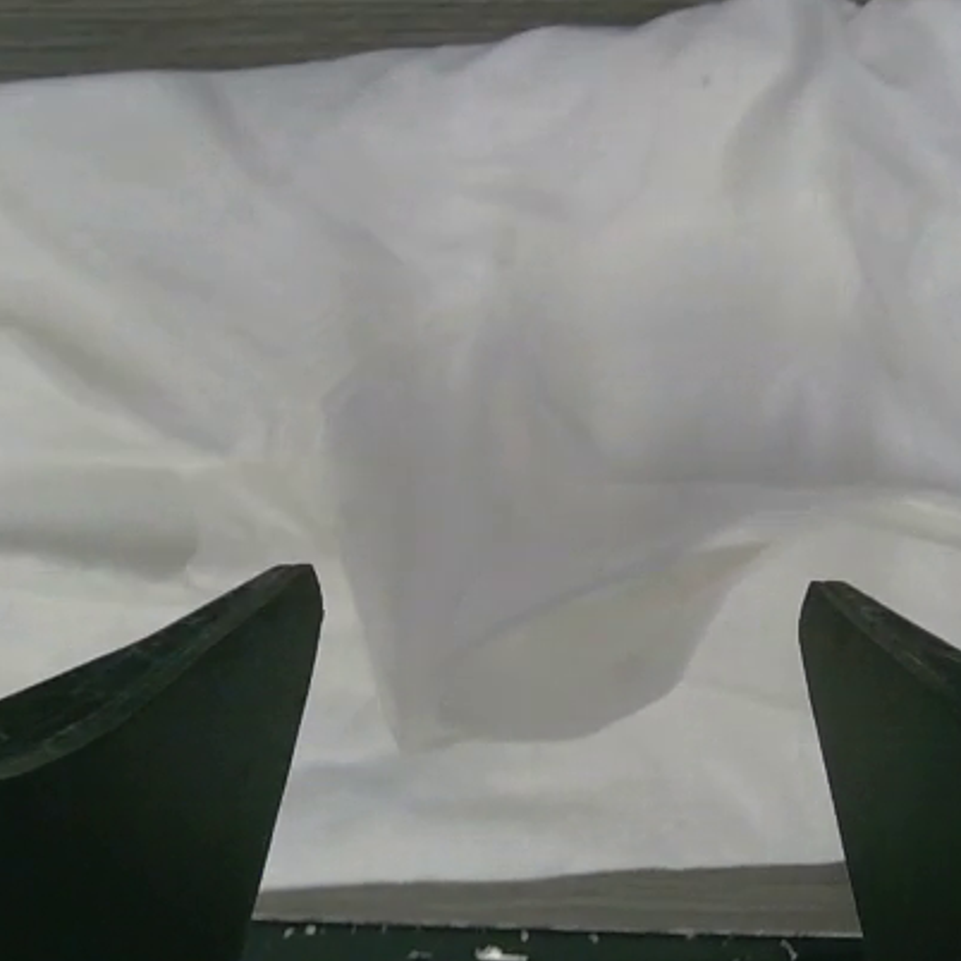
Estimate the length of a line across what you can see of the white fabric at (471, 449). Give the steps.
Actual span: about 24.2 cm
Endpoints: (450, 48), (495, 876)
Span in pixels = sqrt((495 - 450)^2 + (876 - 48)^2) = 829 px
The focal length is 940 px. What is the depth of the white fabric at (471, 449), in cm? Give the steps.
Distance = focal length * actual span / span in pixels = 940 * 24.2 / 829 = 27.4 cm
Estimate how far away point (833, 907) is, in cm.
29.8
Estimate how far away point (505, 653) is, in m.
0.277
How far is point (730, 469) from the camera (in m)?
0.279
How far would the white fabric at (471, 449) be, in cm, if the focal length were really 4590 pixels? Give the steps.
Distance = focal length * actual span / span in pixels = 4590 * 24.2 / 829 = 134.0 cm
